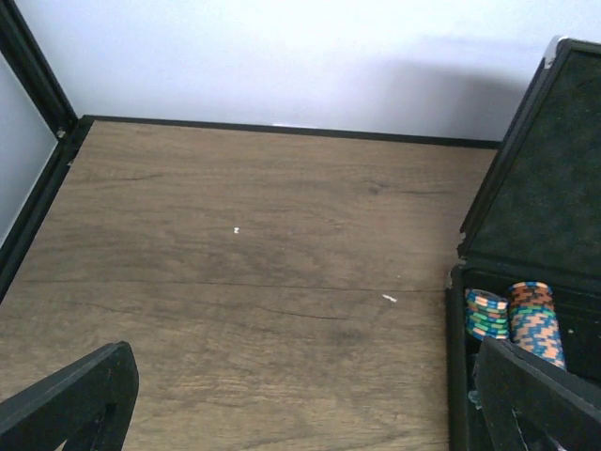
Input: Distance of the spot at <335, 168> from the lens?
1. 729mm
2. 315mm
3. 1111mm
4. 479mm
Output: 4.
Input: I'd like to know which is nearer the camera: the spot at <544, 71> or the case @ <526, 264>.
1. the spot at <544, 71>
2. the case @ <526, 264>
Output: 1.
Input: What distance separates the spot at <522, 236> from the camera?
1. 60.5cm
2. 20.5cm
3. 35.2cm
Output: 3.
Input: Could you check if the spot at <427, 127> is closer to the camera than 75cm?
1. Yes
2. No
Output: 1.
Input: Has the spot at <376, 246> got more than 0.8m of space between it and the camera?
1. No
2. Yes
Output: 1.
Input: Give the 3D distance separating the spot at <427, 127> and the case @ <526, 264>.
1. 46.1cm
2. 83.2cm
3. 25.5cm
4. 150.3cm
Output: 3.
